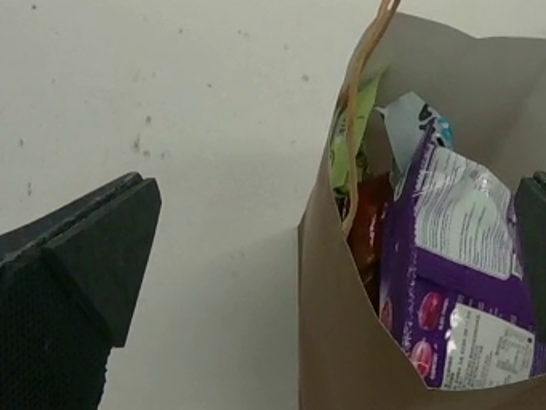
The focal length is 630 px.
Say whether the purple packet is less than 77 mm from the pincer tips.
No
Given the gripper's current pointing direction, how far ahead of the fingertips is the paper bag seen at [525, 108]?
The approach-axis offset between the TCP and the paper bag is 177 mm.
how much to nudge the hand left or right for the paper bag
With respect to the gripper tips, the lateral displacement of the paper bag is 109 mm right.
